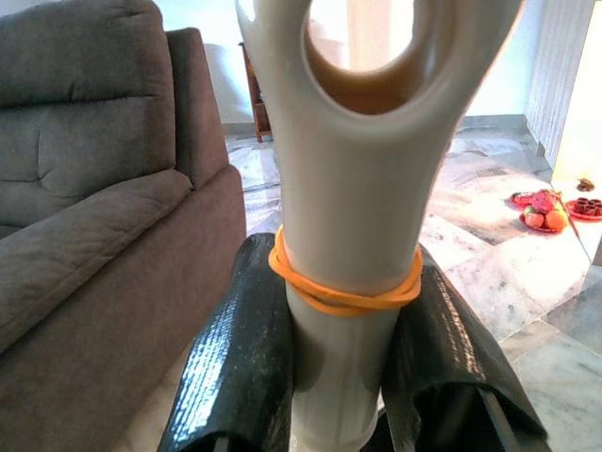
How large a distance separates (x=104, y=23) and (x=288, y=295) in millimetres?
976

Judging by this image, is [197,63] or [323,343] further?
[197,63]

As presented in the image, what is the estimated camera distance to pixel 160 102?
0.875 meters

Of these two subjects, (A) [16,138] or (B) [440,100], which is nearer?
(B) [440,100]

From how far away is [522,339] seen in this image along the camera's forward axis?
1.014 meters

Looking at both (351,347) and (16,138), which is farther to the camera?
(16,138)

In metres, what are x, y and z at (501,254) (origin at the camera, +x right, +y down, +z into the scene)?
(0.704, 0.099, 1.342)

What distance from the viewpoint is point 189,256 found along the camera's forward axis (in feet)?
3.032

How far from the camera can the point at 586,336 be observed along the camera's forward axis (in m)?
0.999

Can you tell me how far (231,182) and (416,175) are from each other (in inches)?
40.92

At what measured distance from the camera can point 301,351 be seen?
6.9cm

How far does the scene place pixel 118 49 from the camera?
833 millimetres

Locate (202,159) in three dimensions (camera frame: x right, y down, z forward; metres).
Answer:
(-0.252, -0.169, 0.982)

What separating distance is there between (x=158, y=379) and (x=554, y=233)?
1.418 m

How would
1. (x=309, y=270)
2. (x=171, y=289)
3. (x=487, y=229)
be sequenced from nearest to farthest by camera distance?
(x=309, y=270), (x=171, y=289), (x=487, y=229)

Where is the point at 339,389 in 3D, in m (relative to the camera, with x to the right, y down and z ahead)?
(0.007, 0.032, 0.075)

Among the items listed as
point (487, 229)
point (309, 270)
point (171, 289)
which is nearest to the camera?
point (309, 270)

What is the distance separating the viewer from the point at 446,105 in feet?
0.237

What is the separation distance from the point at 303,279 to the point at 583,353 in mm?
1184

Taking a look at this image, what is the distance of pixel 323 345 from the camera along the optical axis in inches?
2.62

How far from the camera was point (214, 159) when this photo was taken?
40.61 inches

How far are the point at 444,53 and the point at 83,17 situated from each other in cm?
100.2

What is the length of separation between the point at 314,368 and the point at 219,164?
3.391 feet
